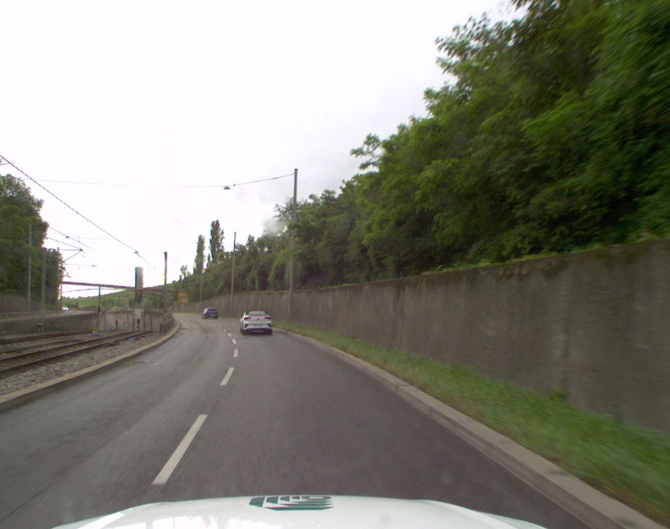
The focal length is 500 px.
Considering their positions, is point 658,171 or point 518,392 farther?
point 658,171

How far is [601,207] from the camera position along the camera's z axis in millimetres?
10619

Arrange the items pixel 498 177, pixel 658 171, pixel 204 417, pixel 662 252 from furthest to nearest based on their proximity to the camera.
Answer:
pixel 498 177, pixel 658 171, pixel 204 417, pixel 662 252

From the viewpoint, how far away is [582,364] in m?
6.31

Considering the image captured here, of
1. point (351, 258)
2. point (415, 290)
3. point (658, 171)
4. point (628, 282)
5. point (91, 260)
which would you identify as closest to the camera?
point (628, 282)

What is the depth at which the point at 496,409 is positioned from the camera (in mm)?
6197

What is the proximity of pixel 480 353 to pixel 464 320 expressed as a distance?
3.38 ft

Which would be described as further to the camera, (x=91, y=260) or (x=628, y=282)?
(x=91, y=260)

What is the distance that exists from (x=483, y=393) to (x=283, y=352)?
10631 millimetres

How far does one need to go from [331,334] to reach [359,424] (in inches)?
644

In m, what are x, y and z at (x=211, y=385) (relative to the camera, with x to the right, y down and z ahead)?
(-2.55, 2.45, 9.86)

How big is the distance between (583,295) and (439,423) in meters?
2.36

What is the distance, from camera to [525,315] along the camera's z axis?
7849 millimetres

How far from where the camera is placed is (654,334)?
5.23m

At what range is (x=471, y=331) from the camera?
9730 mm

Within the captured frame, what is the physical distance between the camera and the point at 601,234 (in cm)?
990

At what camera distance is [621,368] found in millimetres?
5630

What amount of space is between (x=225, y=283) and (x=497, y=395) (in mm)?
74124

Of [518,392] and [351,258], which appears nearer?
[518,392]

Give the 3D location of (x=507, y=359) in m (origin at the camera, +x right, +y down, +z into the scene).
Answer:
(2.70, 1.51, 8.18)

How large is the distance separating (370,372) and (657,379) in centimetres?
675

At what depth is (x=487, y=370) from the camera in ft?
28.8

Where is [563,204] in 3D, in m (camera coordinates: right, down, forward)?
(4.04, -1.03, 9.61)
